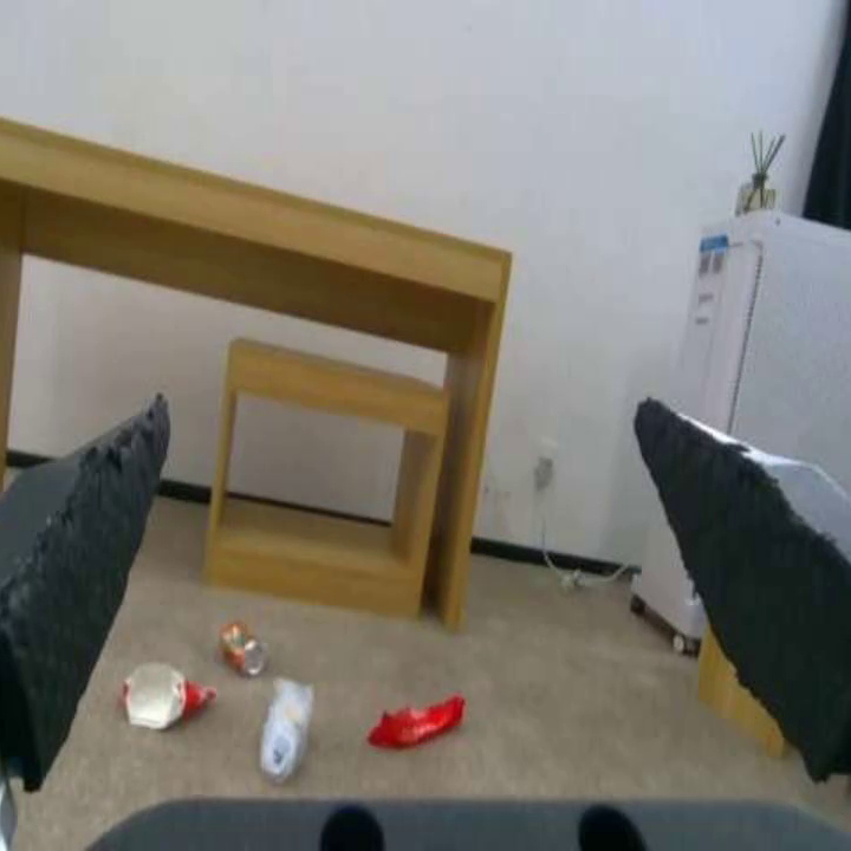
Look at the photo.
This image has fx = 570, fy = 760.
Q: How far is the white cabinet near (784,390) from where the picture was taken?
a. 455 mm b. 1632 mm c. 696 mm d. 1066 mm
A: b
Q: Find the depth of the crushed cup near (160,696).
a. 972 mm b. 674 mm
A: a
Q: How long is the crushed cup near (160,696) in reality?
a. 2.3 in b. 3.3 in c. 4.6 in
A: c
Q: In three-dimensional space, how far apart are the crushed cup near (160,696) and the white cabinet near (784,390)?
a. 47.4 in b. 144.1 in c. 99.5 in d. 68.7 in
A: d
